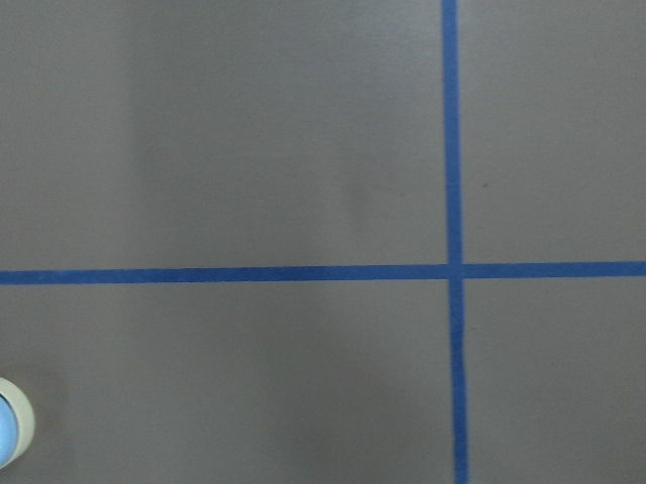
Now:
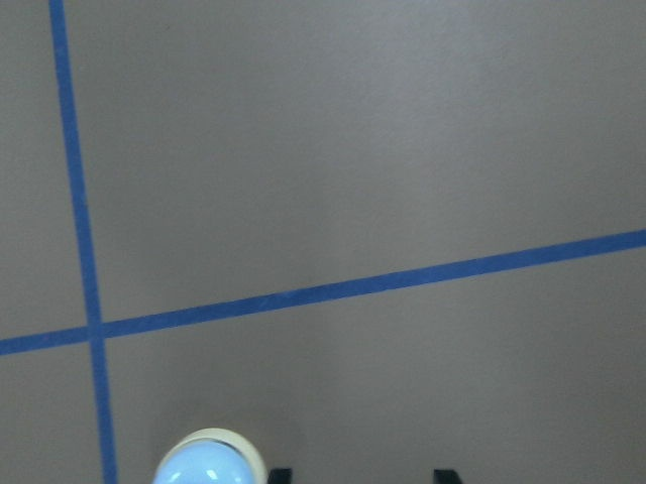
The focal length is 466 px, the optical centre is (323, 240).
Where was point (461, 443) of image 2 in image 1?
[179, 417]
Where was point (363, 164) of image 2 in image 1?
[130, 171]
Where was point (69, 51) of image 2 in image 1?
out of view
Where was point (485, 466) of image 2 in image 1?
[195, 438]
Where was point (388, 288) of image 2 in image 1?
[136, 283]
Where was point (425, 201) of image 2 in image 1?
[178, 212]
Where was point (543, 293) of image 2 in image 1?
[264, 308]
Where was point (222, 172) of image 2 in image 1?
[7, 158]
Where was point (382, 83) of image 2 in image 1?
[155, 99]
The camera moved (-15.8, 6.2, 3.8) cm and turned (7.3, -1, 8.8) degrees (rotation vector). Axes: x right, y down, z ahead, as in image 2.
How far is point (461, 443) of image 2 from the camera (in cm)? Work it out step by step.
Match in image 1: (179, 417)
Lens distortion: small
Corrected for the turn = (179, 417) rotated by (-7.3, 1, -8.8) degrees = (214, 509)
Parallax in x = 214 - 461 = -247 px
Pixels from centre = 214 - 323 = -109 px
Depth = (focal length * move right - pixels from centre * move ahead) / parallax = (466 * (-15.8) - (-109) * 3.8) / (-247) = (-7362.8 - (-414.2)) / (-247) = -6948.6 / (-247) = 28.1 cm
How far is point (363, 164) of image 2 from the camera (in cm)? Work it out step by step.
Match in image 1: (130, 171)
Lens distortion: small
Corrected for the turn = (130, 171) rotated by (-7.3, 1, -8.8) degrees = (137, 260)
Parallax in x = 137 - 363 = -226 px
Pixels from centre = 137 - 323 = -186 px
Depth = (focal length * move right - pixels from centre * move ahead) / parallax = (466 * (-15.8) - (-186) * 3.8) / (-226) = (-7362.8 - (-706.8)) / (-226) = -6656 / (-226) = 29.5 cm
